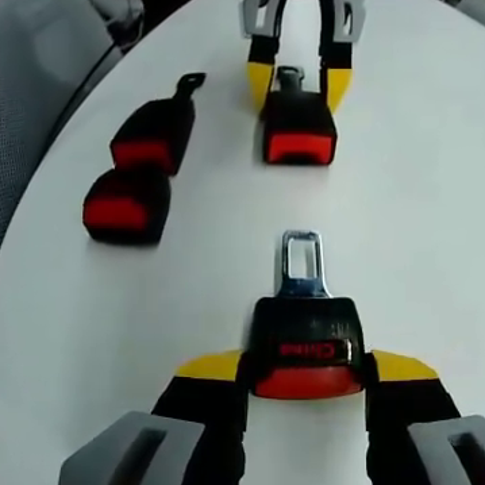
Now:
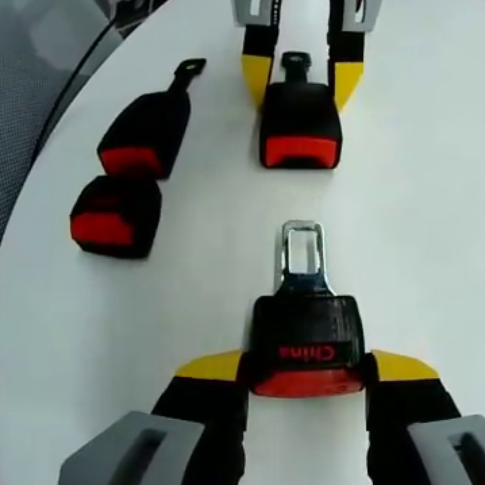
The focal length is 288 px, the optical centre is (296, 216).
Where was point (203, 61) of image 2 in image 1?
[203, 75]
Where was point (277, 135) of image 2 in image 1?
[280, 132]
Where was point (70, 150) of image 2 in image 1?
[76, 155]
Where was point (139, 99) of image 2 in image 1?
[147, 104]
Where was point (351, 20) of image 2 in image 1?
[341, 33]
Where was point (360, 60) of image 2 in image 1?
[348, 67]
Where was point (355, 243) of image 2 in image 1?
[354, 227]
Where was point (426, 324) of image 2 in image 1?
[425, 299]
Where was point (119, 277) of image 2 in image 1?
[128, 264]
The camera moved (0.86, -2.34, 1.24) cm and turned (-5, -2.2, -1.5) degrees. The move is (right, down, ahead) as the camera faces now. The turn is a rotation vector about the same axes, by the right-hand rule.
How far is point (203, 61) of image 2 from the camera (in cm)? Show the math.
Match in image 1: (203, 75)
Lens distortion: too large to triangulate
Depth ~ 25.0 cm
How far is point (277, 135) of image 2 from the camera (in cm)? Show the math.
Match in image 1: (280, 132)
Lens distortion: small
Without the rotation = (280, 132) rotated by (5, 2.2, 1.5) degrees = (293, 104)
Disparity in y = 104 - 135 = -31 px
Pixels from centre = 104 - 216 = -112 px
Depth = (focal length * move down - pixels from centre * move ahead) / disparity = (288 * (-2.34) - (-112) * 1.24) / (-31) = (-673.92 - (-138.88)) / (-31) = -535.04 / (-31) = 17.3 cm
